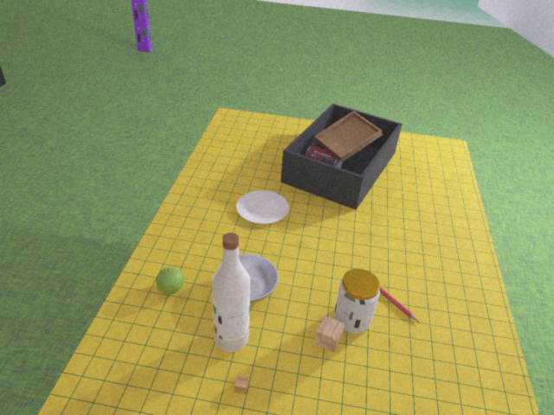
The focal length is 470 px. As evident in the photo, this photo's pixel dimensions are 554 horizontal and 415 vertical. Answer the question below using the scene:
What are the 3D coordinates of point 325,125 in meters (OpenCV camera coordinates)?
(0.175, -0.293, 1.694)

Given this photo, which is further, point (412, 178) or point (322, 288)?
point (412, 178)

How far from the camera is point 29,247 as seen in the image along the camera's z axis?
81.22 inches

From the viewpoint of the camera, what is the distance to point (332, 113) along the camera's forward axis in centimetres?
171.6

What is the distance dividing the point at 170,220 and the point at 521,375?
94.8cm

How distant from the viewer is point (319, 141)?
5.091ft

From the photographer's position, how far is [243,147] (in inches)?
65.61

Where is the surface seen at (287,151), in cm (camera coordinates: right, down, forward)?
(3.3, -16.9, 143.8)

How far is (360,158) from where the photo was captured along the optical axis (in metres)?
1.65

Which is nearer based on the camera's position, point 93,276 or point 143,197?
point 93,276

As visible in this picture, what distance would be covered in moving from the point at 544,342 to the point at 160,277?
153.1 centimetres

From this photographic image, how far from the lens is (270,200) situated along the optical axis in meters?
1.43

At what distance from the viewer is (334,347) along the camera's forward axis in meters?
1.03

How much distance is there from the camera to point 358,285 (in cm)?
102.0

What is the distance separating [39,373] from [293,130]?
122.9cm

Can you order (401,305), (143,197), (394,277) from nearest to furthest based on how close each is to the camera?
1. (401,305)
2. (394,277)
3. (143,197)

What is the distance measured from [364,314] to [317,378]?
0.558 feet
